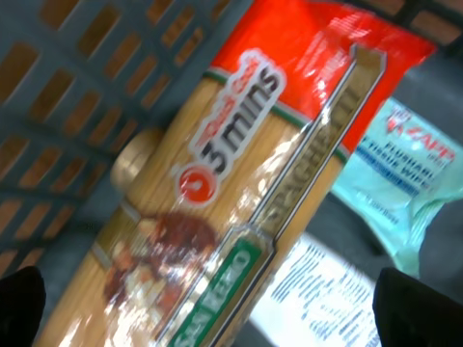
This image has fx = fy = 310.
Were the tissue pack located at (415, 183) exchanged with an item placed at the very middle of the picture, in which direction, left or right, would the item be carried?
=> Right
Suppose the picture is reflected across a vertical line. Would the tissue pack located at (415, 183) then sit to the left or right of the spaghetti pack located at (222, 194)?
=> Left
